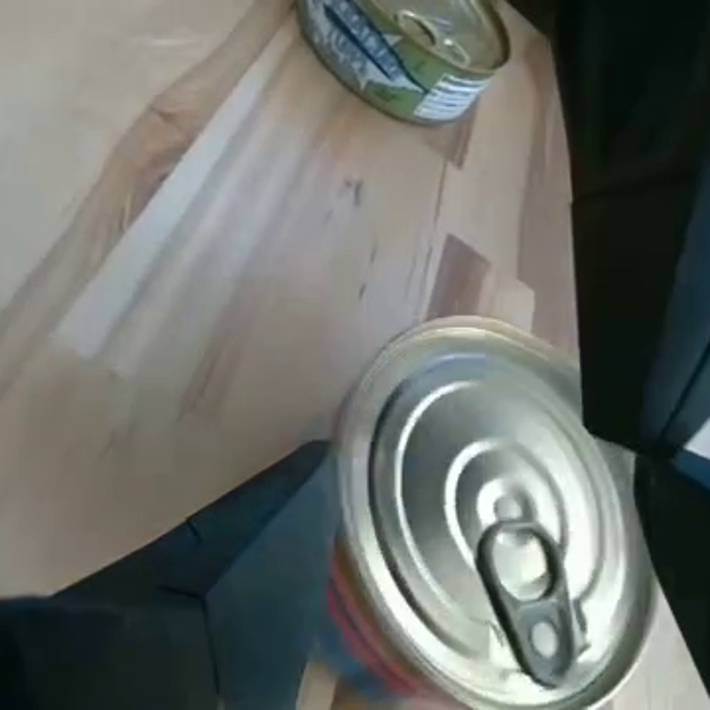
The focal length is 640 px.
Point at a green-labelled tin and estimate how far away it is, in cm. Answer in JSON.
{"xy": [415, 52], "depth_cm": 23.6}
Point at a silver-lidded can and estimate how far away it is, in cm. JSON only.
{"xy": [454, 641], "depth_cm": 11.2}
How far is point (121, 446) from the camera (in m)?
0.14
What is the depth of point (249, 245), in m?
0.18
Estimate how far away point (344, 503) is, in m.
0.11
